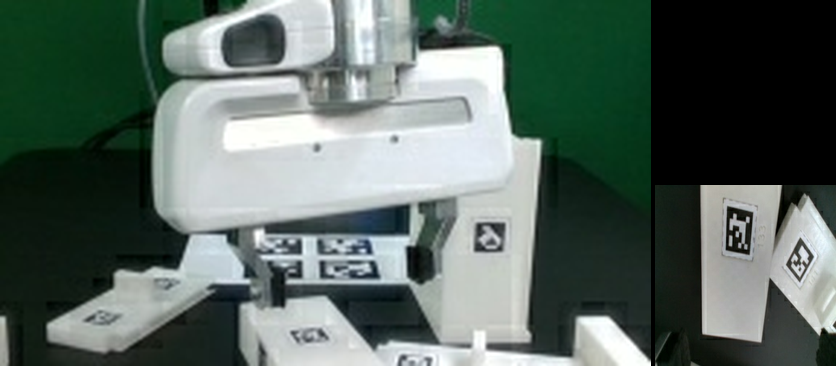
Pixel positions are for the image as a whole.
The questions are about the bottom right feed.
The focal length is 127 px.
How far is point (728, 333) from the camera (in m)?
0.123
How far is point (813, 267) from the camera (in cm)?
13.0
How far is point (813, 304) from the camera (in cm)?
14.0
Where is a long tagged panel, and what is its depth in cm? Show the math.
Location: (736, 262)
Edge pixels: (701, 263), (770, 263)
Apparent span = 770 - 701 = 69 px
Physical span ~ 5.7 cm
Depth = focal length * physical span / apparent span = 127 * 5.7 / 69 = 10.5 cm
